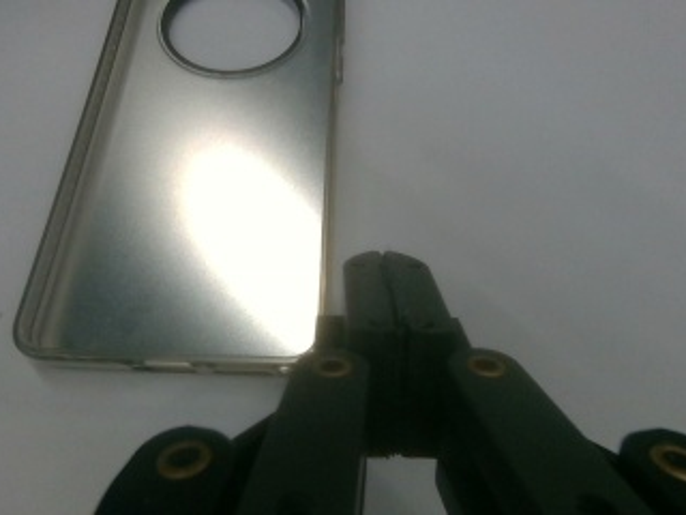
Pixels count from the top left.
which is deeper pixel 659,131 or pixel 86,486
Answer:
Pixel 659,131
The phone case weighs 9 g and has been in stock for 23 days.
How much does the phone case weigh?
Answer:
The phone case weighs 9 g.
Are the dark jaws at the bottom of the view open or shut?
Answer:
Shut
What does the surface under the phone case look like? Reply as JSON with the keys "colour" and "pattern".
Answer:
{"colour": "white", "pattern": "plain"}
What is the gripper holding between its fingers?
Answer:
Nothing
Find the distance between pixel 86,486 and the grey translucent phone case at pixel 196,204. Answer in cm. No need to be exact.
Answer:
8 cm
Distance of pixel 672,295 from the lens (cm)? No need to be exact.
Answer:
14 cm
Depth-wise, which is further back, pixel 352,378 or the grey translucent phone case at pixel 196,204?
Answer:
The grey translucent phone case at pixel 196,204
